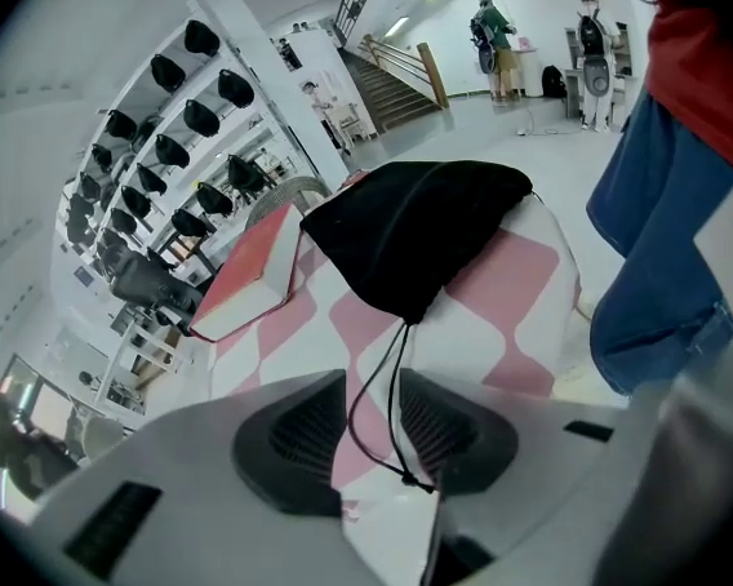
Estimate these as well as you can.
Compare the depth of the spot at pixel (328, 307) and the spot at pixel (332, 196); which is closer to the camera? Answer: spot at pixel (328, 307)
How much distance separates the camera from the spot at pixel (340, 182), in centimetres? No need to be exact. Answer: 152
How far back from the lens is the spot at pixel (414, 133), in centimetres? No need to be exact. Answer: 189
What depth would a depth sensor at the camera report for the spot at pixel (267, 229), in centimetres? No need to be exact. Answer: 31
How much distance separates the camera from the spot at pixel (520, 365), in centimetres? No need to be exact. Answer: 9
